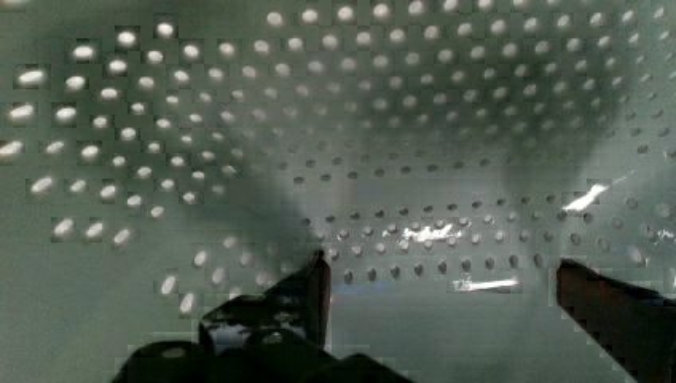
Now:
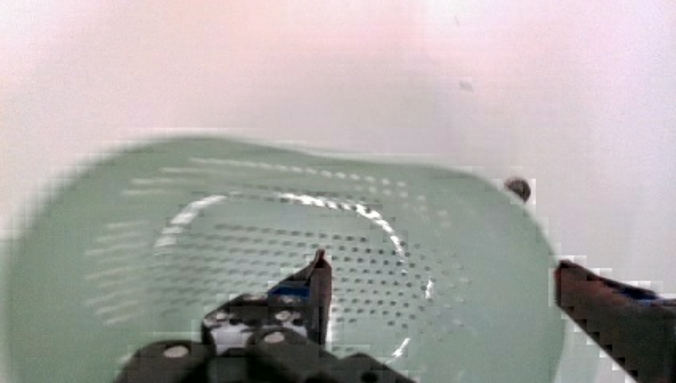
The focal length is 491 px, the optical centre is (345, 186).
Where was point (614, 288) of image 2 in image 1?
on the gripper
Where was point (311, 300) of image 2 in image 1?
on the gripper
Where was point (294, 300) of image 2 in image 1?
on the gripper
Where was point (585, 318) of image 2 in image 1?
on the gripper
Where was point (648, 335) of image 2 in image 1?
on the gripper
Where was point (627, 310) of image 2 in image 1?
on the gripper
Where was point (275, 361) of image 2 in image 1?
on the gripper
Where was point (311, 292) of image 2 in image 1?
on the gripper
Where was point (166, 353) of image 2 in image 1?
on the gripper
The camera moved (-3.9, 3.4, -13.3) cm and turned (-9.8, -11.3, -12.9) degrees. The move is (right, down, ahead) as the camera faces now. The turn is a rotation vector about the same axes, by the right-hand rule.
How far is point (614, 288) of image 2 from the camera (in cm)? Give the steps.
Same point in image 1: it moves with the camera, so can't triangulate
Depth by eye ≈ 14.0 cm
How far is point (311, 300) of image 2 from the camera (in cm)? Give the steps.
Same point in image 1: it moves with the camera, so can't triangulate
Depth by eye ≈ 12.4 cm
